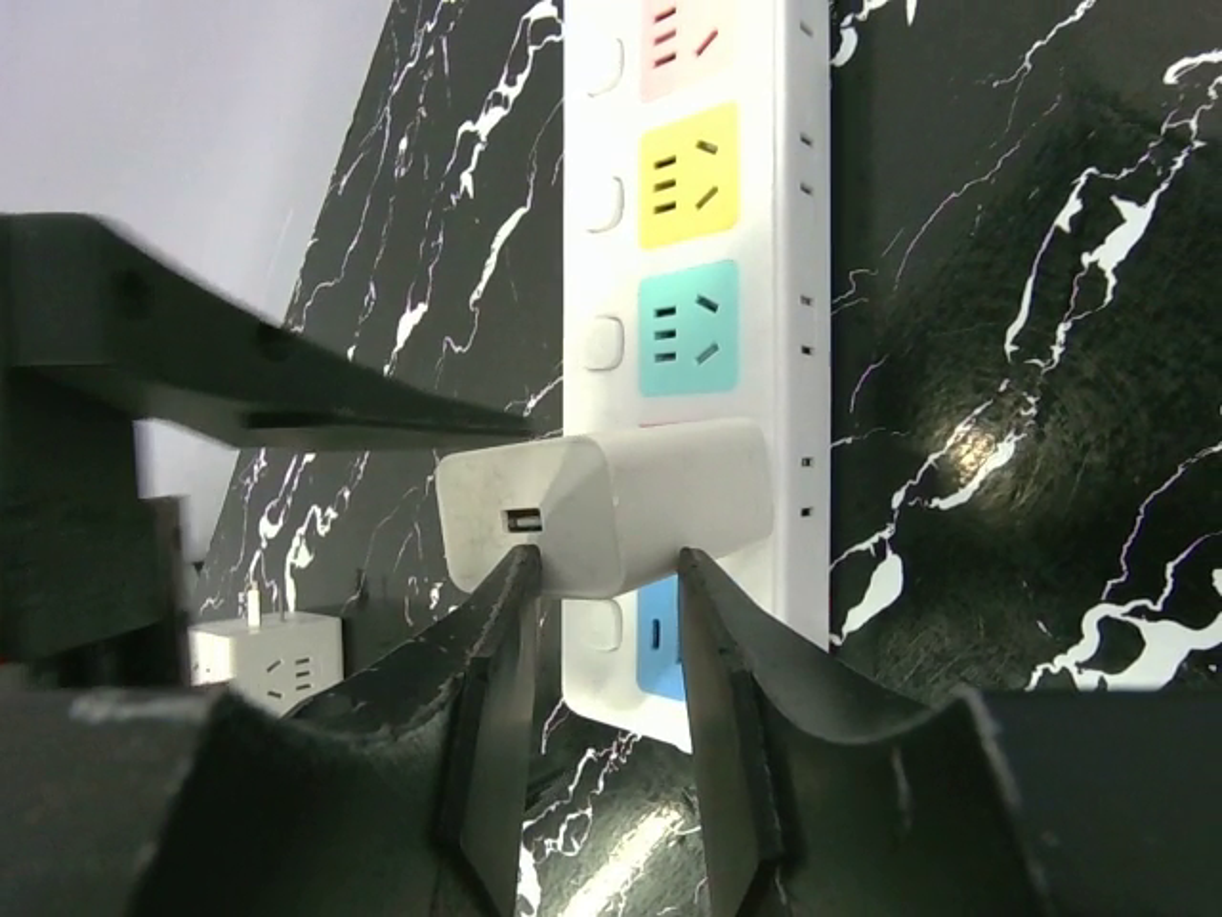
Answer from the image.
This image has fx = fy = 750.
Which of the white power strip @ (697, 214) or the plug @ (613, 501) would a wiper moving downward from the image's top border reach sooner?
The white power strip.
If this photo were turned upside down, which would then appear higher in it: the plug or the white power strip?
The plug.
